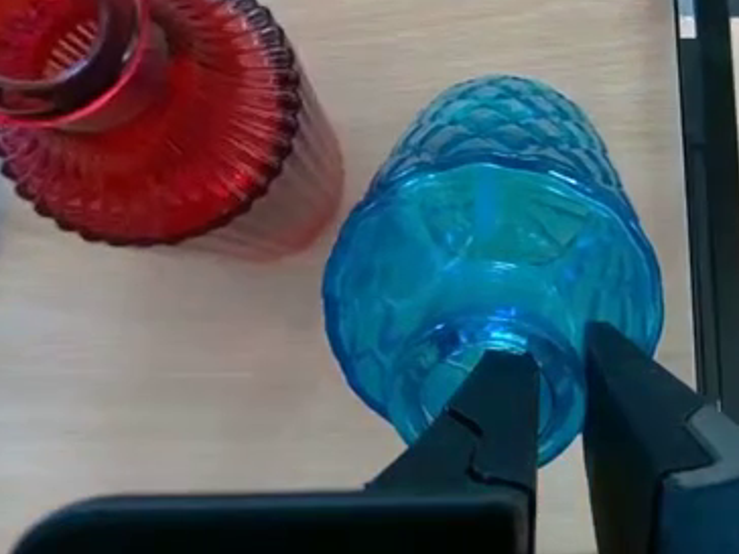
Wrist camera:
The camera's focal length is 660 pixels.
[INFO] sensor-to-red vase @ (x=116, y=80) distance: 9.8 cm
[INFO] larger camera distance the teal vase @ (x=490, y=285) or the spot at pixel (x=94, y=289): the spot at pixel (x=94, y=289)
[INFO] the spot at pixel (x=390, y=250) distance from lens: 11.0 cm
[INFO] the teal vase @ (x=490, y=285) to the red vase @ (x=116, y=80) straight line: 6.1 cm
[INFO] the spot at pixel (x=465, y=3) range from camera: 21.9 cm
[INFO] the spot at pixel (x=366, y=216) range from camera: 11.2 cm
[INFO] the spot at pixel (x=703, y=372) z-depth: 20.9 cm
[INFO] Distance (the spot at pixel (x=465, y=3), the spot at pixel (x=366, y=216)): 14.0 cm
